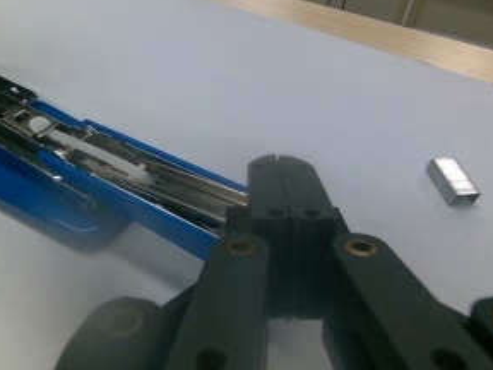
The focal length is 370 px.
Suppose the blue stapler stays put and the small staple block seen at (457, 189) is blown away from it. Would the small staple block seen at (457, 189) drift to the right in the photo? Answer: Yes.
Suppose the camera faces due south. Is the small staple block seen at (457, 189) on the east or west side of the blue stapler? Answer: West.
